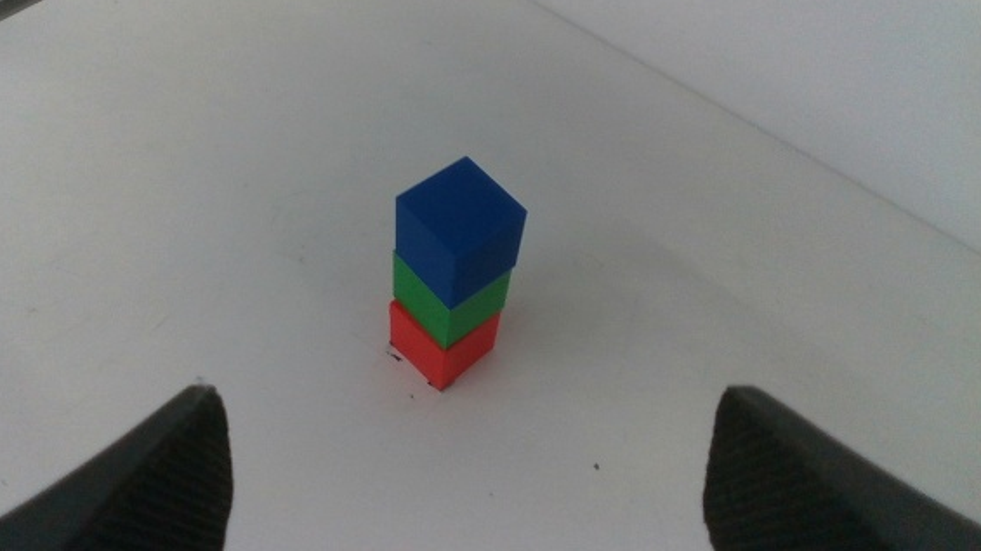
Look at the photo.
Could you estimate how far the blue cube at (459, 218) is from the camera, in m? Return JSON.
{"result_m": 0.398}
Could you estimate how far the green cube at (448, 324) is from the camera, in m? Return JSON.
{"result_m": 0.440}
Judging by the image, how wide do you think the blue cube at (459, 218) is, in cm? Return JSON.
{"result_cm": 6.5}
